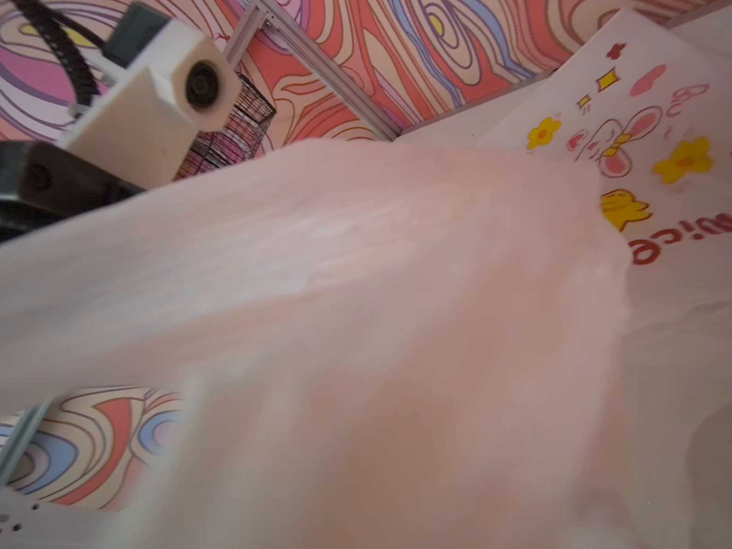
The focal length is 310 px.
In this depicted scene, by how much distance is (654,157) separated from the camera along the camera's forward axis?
0.912ft

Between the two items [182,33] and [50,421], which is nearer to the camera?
[182,33]

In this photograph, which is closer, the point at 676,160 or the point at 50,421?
the point at 676,160

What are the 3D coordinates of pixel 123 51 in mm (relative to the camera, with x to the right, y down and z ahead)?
(-108, -92, 133)

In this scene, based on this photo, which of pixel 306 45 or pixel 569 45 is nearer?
pixel 569 45

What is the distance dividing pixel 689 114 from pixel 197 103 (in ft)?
1.255

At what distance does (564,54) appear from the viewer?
0.445m

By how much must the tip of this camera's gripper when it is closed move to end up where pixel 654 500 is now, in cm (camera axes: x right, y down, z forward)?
(18.3, 8.2, 10.2)

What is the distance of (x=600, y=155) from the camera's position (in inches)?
12.61

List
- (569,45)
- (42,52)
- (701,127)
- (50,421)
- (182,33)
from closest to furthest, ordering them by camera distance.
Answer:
(182,33), (701,127), (569,45), (42,52), (50,421)

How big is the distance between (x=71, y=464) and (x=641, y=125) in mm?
998

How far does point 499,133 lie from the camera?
462mm

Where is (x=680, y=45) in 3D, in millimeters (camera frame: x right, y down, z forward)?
(297, -201, 297)

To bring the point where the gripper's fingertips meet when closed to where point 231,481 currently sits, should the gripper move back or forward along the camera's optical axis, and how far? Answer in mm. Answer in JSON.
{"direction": "back", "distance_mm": 19}

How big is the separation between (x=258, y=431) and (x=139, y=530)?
0.137ft

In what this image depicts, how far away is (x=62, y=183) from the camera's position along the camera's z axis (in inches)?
3.73

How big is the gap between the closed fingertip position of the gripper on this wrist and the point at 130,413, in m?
0.736

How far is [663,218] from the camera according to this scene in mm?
244

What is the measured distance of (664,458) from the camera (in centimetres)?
20.2

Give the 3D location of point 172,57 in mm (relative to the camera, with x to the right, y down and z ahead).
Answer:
(-84, -88, 131)

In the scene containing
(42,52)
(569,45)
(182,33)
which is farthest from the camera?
(42,52)

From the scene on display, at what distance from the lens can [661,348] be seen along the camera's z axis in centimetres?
21.4

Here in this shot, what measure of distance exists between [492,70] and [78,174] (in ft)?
1.957

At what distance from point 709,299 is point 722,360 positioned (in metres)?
0.037

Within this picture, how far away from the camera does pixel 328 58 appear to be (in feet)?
2.241

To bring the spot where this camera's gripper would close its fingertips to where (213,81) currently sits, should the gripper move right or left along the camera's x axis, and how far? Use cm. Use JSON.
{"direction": "left", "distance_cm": 7.3}

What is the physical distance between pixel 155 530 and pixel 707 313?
30.2 cm
